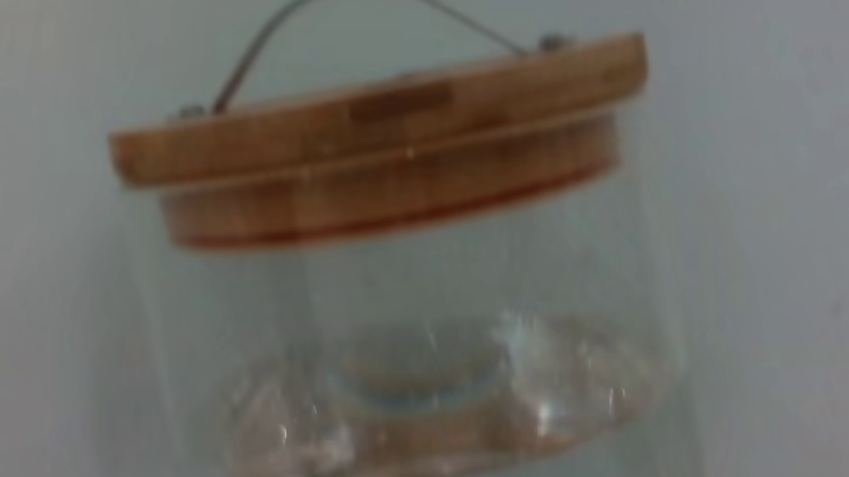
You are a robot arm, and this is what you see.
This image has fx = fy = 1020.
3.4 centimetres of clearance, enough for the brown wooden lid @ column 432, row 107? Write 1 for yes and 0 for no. 1
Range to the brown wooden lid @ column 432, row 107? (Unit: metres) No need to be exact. Maybe 0.22 metres.
